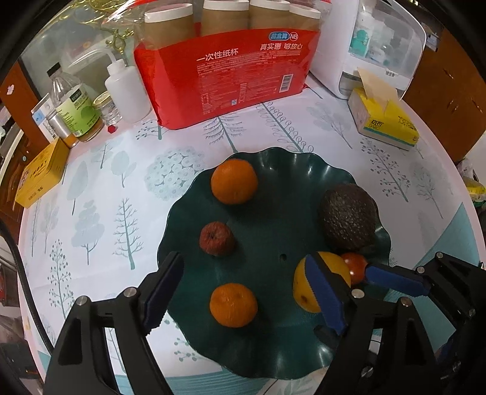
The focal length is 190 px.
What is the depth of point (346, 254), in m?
0.156
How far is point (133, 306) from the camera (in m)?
0.063
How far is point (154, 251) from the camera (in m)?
0.187
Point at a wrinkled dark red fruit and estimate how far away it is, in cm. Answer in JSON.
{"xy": [217, 238], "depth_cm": 16.2}
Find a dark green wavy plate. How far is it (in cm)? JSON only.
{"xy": [272, 358], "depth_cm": 12.6}
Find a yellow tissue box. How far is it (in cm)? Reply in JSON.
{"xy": [382, 125], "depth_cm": 22.7}
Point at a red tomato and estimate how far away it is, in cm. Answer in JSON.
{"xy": [354, 271], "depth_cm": 14.6}
